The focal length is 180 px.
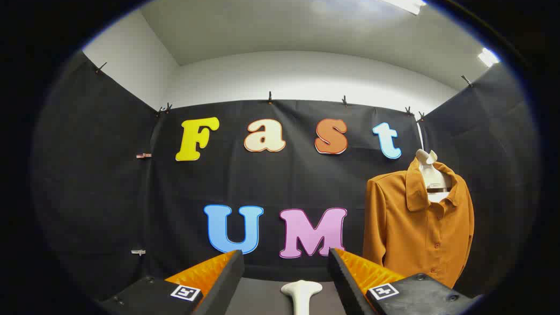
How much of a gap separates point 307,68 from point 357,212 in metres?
1.36

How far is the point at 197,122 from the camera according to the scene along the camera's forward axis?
1.10m

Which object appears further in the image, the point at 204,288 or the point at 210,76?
the point at 210,76

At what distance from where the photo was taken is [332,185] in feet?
3.03

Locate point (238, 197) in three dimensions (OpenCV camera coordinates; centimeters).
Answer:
(-23.0, 24.5, 91.9)

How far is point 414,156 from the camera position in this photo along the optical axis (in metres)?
0.96

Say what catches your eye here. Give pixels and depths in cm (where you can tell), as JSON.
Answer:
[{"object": "pale hanger", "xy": [430, 172]}, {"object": "orange-brown shirt", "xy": [417, 229], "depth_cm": 30.0}, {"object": "grey counter", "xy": [261, 309]}, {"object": "white garment steamer", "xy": [302, 303], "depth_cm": 28.4}]

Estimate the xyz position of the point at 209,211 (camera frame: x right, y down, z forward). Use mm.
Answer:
(-401, 338, 887)

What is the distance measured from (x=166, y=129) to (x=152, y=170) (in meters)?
0.36

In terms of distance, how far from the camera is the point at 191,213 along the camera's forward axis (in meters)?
0.88

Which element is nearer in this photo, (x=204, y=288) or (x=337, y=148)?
(x=204, y=288)

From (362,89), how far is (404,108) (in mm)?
409

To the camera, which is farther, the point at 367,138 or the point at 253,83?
the point at 253,83

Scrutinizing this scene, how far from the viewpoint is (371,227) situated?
1.196ft

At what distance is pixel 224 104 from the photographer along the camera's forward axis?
1.16m

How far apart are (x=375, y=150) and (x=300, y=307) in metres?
1.03

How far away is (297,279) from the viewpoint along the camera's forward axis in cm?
71.3

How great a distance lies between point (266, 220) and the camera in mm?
869
